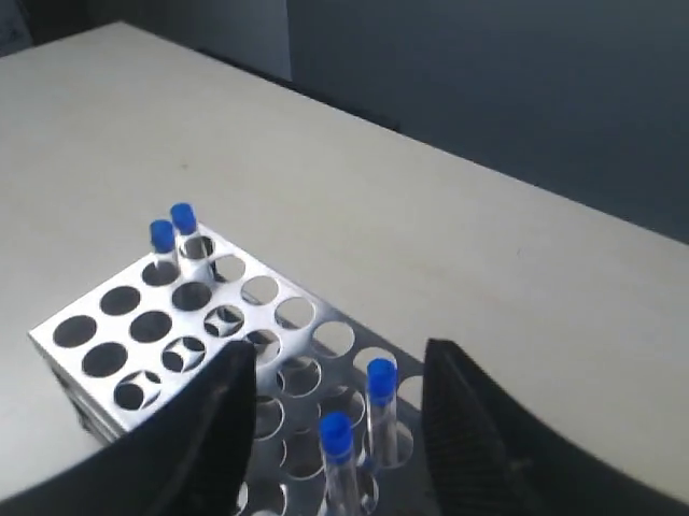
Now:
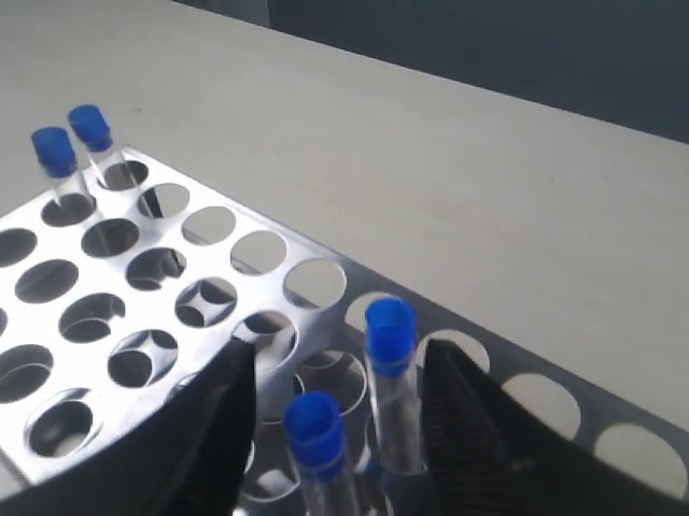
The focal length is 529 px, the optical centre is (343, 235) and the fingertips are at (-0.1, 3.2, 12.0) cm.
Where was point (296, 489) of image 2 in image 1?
[318, 473]
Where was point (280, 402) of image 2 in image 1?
[308, 418]
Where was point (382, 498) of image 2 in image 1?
[372, 482]
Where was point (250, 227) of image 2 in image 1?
[289, 294]
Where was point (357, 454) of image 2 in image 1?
[357, 454]
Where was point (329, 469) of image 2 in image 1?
[343, 457]
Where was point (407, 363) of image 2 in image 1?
[391, 398]
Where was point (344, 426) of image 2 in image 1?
[353, 433]
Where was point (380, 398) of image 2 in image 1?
[373, 419]
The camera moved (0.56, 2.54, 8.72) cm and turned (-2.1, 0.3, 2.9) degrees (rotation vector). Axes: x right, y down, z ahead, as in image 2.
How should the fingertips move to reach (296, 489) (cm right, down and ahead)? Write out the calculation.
In image 1: (318, 473)
Lens distortion: small
With the camera's turn undone = (318, 473) rotated by (2.1, -0.3, -2.9) degrees = (327, 451)
Shift in y = 451 - 489 = -38 px
Pixels from centre = 451 - 235 = 216 px
Depth = (focal length * move down - pixels from centre * move ahead) / shift = (529 * 2.54 - 216 * 8.72) / (-38) = (1343.66 - 1883.52) / (-38) = -539.86 / (-38) = 14.2 cm
Right of the camera = (x - centre x) * depth / focal length = (296 - 343) * 14.2 / 529 = -1.3 cm
Down from the camera = (y - centre y) * depth / focal length = (489 - 235) * 14.2 / 529 = 6.8 cm
Offset = (right, down, depth) - fingertips = (-1.3, 6.8, 14.2) - (-0.1, 3.2, 12.0) = (-1.2, 3.6, 2.2) cm
Is that point where the fingertips would close? no
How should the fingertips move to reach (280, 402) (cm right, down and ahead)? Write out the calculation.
In image 1: (308, 418)
Lens distortion: small
With the camera's turn undone = (308, 418) rotated by (2.1, -0.3, -2.9) degrees = (314, 398)
Shift in x = 314 - 280 = 34 px
Pixels from centre = 314 - 343 = -29 px
Depth = (focal length * move right - pixels from centre * move ahead) / shift = (529 * 0.56 - (-29) * 8.72) / 34 = (296.24 - (-252.88)) / 34 = 549.12 / 34 = 16.2 cm
Right of the camera = (x - centre x) * depth / focal length = (280 - 343) * 16.2 / 529 = -1.9 cm
Down from the camera = (y - centre y) * depth / focal length = (402 - 235) * 16.2 / 529 = 5.1 cm
Offset = (right, down, depth) - fingertips = (-1.9, 5.1, 16.2) - (-0.1, 3.2, 12.0) = (-1.8, 1.9, 4.2) cm
Is that point where the fingertips would close? no
